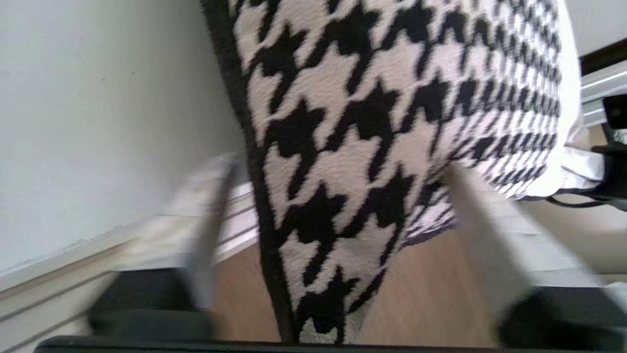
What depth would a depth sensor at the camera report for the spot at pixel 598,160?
0.335 m
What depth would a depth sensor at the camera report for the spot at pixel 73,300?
0.392 m
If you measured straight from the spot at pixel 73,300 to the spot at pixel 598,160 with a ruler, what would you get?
0.630 m
